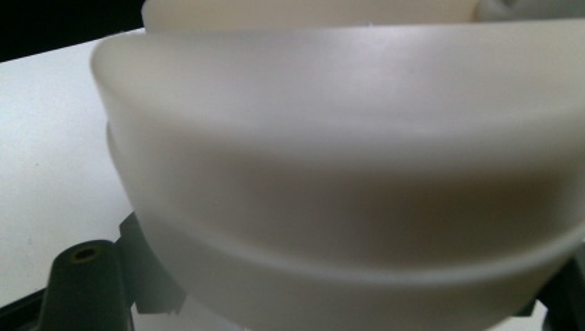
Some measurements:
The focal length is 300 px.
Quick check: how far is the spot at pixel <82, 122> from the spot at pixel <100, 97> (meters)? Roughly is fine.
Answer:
0.04 metres
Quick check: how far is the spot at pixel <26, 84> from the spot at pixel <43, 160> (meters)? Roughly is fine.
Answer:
0.14 metres
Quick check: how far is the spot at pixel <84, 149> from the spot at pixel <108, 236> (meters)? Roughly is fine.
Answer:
0.09 metres
